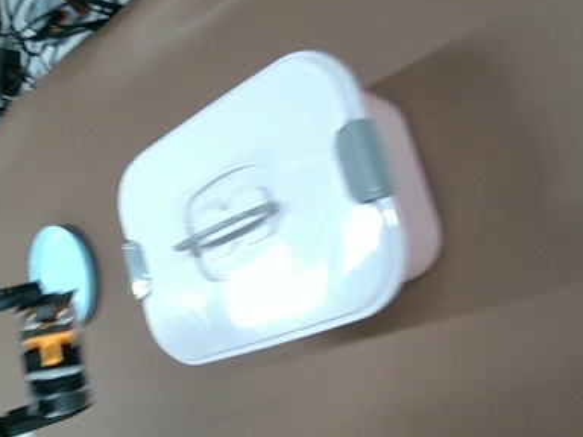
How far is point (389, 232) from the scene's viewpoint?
0.459m

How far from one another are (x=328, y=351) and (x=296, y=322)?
0.608 feet

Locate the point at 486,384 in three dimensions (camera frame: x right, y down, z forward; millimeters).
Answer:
(195, 166, 571)

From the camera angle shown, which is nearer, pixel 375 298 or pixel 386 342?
pixel 375 298

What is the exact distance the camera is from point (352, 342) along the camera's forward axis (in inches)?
26.24

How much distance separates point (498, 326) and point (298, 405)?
0.281 meters

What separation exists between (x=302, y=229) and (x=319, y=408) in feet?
0.965

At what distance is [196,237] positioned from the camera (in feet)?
1.786

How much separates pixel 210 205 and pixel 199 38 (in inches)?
12.40

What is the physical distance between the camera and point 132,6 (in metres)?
0.878

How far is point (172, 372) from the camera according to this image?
34.05 inches

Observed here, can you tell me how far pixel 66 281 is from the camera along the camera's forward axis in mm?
1006

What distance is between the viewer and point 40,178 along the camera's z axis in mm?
1066

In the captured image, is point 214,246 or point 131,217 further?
point 131,217

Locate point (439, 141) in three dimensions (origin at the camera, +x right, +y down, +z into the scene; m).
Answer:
(0.149, -0.077, 0.594)

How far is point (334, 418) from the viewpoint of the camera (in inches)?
27.01

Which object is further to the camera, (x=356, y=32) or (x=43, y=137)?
(x=43, y=137)
